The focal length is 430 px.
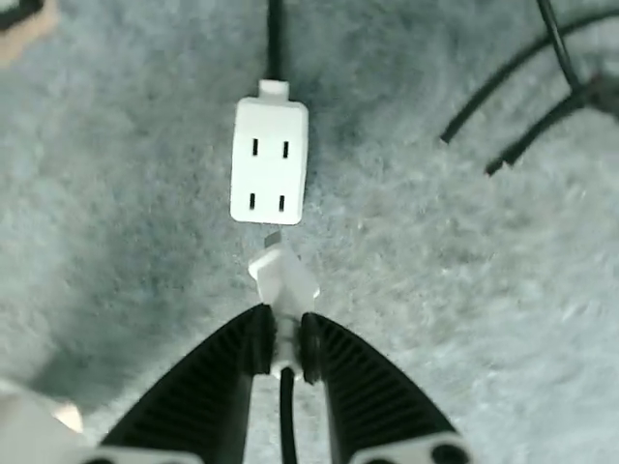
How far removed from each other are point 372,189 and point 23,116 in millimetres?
146

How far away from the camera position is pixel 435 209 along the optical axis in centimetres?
20.9

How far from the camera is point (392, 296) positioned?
8.70 inches

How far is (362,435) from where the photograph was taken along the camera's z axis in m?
0.084

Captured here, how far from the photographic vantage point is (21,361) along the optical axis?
205 mm

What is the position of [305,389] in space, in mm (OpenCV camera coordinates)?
(-9, 84, 234)

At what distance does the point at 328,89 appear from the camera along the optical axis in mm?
184

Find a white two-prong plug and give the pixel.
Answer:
[280, 279]

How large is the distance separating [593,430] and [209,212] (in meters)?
0.276

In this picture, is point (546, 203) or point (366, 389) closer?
point (366, 389)

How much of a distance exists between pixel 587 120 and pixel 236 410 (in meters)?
0.203

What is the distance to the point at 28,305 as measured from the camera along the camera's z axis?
7.73 inches

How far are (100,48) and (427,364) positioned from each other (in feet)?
0.699

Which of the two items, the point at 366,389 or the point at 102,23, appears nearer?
the point at 366,389

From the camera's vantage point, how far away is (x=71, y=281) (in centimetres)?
19.5

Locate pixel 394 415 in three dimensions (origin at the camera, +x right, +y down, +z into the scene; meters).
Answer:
(0.014, 0.036, 0.087)

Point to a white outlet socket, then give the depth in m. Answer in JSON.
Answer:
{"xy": [271, 159], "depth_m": 0.171}

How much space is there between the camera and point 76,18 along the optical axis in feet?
0.534

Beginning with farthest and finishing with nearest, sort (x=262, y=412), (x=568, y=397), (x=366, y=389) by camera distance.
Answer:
1. (x=568, y=397)
2. (x=262, y=412)
3. (x=366, y=389)
